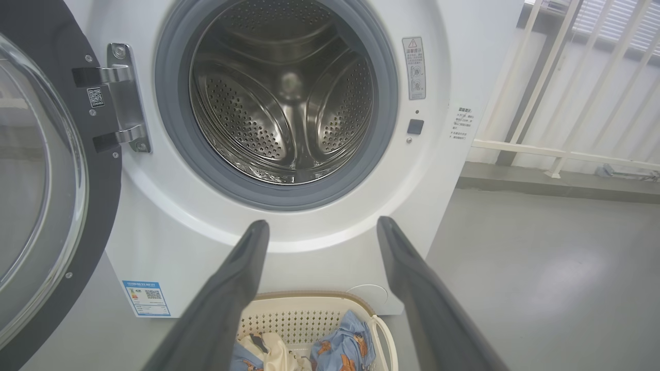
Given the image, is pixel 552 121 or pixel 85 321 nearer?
pixel 85 321

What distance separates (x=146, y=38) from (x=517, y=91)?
162.7 centimetres

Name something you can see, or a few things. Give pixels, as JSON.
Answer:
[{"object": "washing machine door", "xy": [41, 180]}]

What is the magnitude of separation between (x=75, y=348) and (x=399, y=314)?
2.268 ft

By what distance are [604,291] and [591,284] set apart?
0.124 ft

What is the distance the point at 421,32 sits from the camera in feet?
1.083

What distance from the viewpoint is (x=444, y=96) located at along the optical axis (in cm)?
36.5

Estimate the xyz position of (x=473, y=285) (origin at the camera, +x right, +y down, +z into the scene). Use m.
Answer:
(0.433, 0.261, 0.767)

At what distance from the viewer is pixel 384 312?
599 millimetres

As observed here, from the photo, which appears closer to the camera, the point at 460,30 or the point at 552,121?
the point at 460,30

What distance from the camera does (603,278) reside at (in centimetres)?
85.5

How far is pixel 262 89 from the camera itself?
64.6 centimetres

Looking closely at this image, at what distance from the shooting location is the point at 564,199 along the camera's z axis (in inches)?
55.16

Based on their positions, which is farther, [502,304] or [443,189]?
[502,304]

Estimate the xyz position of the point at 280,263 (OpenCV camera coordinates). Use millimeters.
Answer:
(-96, 119, 479)

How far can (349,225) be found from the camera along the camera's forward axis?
47.1 centimetres

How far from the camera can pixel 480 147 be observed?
56.38 inches

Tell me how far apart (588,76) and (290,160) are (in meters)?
1.614
